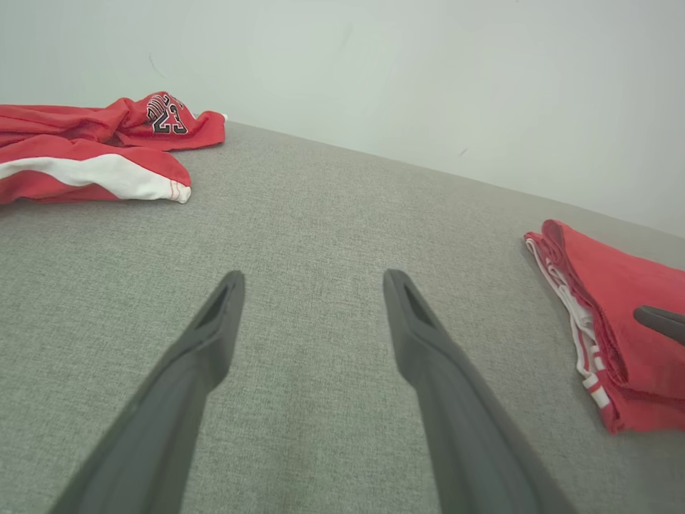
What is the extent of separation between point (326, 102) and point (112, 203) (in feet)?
1.534

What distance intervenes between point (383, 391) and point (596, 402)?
0.146 meters

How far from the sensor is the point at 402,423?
18.8 centimetres

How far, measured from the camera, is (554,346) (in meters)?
0.253

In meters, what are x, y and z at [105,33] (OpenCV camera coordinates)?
(-0.402, -0.385, 0.548)

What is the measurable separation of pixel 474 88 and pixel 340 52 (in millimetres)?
237

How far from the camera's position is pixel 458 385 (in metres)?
0.071

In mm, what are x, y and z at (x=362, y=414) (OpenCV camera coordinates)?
(11, 86, 185)

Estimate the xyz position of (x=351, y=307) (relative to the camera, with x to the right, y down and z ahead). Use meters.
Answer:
(0.006, 0.034, 0.231)

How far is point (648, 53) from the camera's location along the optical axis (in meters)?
0.590

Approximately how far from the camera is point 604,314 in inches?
9.86

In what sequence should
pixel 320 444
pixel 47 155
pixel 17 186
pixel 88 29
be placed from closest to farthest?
pixel 320 444 < pixel 17 186 < pixel 47 155 < pixel 88 29

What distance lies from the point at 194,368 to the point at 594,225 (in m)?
0.550

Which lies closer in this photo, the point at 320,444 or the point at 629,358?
the point at 320,444

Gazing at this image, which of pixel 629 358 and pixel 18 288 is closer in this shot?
pixel 18 288

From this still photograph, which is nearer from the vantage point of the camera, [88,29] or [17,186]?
[17,186]

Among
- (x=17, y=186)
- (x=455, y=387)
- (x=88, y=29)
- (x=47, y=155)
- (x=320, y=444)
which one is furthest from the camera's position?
(x=88, y=29)

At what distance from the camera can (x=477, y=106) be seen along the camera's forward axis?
635 millimetres

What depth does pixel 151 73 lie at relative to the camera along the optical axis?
0.586 metres

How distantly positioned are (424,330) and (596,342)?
23.2 centimetres

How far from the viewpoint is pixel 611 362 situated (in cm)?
23.0

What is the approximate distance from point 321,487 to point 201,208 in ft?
0.700

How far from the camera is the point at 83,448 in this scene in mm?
137
